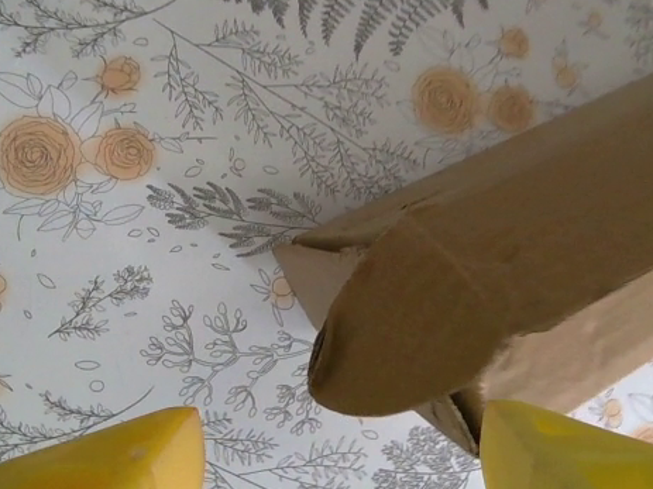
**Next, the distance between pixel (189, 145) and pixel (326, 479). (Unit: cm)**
19.0 centimetres

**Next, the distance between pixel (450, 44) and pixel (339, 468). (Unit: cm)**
24.4 centimetres

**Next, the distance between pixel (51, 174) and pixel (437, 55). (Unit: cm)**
21.5 centimetres

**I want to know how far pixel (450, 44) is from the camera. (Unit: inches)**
12.2 inches

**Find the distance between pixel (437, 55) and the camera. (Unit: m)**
0.309 metres

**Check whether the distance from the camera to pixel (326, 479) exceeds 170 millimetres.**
Yes

